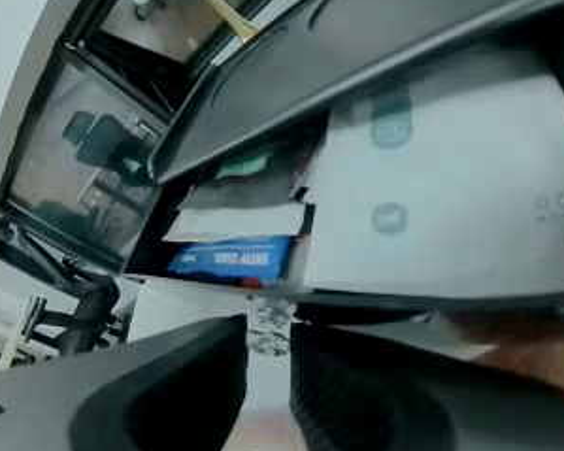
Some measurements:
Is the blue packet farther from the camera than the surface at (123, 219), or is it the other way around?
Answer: The surface at (123, 219)
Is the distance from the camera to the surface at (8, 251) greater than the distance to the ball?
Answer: Ball not found
